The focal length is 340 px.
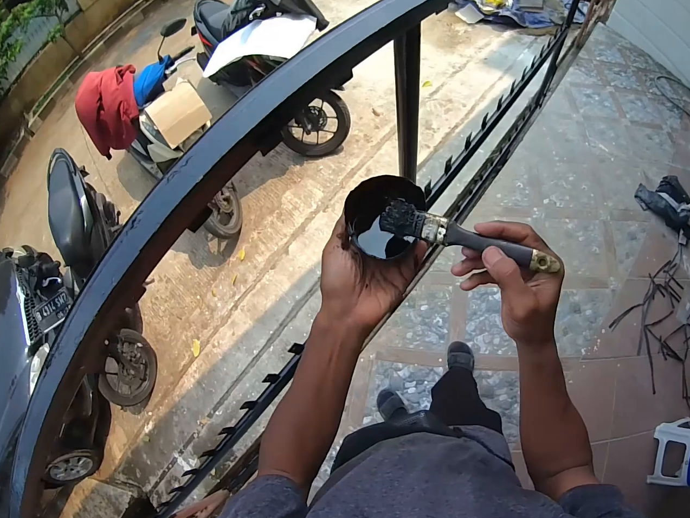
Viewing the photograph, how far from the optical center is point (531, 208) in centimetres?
147.4

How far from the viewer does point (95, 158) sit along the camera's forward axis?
2345mm

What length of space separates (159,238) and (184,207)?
0.034 m

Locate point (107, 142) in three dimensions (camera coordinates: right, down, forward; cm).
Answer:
(-120.1, -52.0, 126.7)

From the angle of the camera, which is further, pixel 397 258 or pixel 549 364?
pixel 397 258

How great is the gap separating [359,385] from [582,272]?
113.3 centimetres

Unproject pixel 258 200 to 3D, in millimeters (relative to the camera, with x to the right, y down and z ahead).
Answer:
(-534, -348, 1987)

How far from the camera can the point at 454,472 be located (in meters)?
0.336

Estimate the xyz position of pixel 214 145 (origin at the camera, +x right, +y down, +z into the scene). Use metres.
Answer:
(-0.114, -0.093, 0.258)

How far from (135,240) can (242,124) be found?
0.441ft

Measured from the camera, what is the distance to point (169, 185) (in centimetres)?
25.3

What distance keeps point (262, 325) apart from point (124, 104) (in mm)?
1307

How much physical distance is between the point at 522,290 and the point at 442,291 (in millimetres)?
1266

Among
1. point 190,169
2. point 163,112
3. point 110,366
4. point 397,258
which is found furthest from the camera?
point 110,366

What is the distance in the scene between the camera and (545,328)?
259 millimetres

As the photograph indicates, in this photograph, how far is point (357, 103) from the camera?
2059 millimetres

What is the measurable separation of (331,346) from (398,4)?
37.7cm

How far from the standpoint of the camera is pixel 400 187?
333mm

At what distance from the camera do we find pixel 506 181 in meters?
1.601

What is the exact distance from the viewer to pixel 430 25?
2180mm

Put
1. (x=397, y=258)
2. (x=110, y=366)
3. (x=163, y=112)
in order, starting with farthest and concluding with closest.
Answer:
1. (x=110, y=366)
2. (x=163, y=112)
3. (x=397, y=258)

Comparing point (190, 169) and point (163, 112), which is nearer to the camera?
point (190, 169)

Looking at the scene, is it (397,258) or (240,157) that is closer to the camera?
(240,157)
